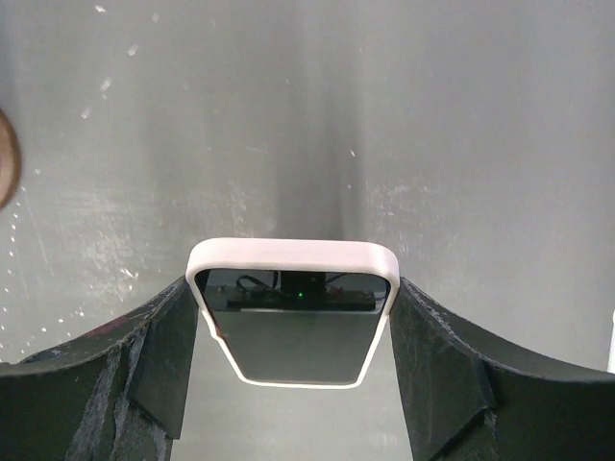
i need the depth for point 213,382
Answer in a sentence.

In camera coordinates, point 213,382 has a depth of 273 mm.

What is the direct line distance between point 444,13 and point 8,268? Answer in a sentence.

The direct distance between point 444,13 and point 8,268 works out to 328 mm.

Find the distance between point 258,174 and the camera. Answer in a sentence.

The scene depth at point 258,174 is 237 mm.

